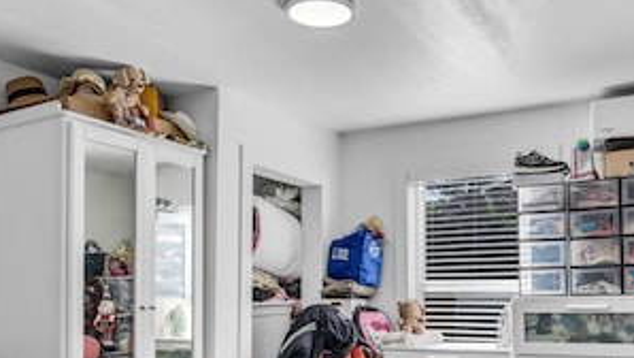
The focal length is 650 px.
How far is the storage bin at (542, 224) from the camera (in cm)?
403.5
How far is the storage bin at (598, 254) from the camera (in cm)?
385.5
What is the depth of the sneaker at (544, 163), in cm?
401.2
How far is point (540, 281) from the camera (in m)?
4.023
